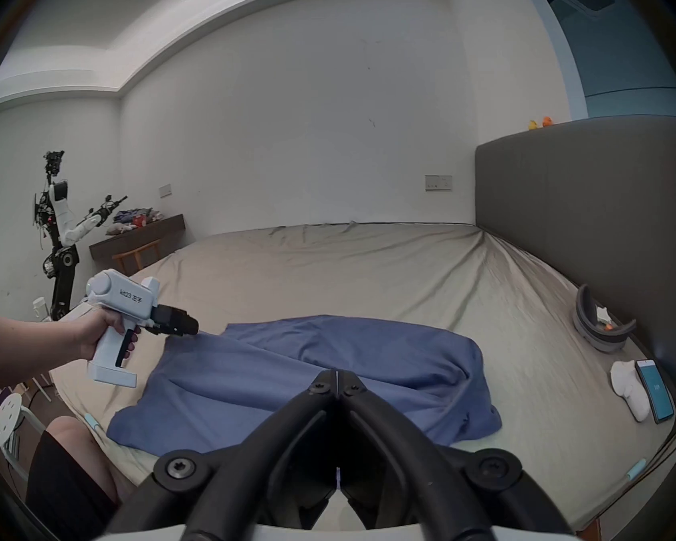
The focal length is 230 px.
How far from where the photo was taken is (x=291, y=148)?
4.333ft

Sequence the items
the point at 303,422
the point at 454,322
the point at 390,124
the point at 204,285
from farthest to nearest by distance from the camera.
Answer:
1. the point at 390,124
2. the point at 204,285
3. the point at 454,322
4. the point at 303,422

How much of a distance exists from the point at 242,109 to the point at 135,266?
4.604 ft

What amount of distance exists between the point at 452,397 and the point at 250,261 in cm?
86.1

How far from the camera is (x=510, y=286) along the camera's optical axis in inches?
19.92

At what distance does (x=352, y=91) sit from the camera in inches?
44.06

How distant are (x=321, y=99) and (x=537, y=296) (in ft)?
4.867

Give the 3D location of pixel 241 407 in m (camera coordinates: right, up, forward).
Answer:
(-0.136, -0.191, 0.262)

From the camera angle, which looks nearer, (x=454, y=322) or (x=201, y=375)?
(x=201, y=375)

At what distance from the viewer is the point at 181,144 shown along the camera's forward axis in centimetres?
139.3

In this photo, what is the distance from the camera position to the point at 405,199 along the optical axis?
132.9 centimetres

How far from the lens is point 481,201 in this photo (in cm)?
112.0

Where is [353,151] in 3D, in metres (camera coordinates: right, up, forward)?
(0.093, 0.725, 1.273)

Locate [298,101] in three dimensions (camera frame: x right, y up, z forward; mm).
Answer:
(-249, 1082, 1191)

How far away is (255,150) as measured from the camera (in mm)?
1353

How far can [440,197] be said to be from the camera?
1278 millimetres

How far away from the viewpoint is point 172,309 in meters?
0.341

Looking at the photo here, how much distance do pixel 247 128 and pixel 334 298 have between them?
1.430 m

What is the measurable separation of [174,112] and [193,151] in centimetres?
48.1

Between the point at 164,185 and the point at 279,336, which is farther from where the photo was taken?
the point at 164,185

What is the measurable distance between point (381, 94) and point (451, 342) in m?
1.429

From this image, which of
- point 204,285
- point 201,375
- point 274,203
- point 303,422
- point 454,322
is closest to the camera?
point 303,422

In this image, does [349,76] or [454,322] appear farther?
[349,76]
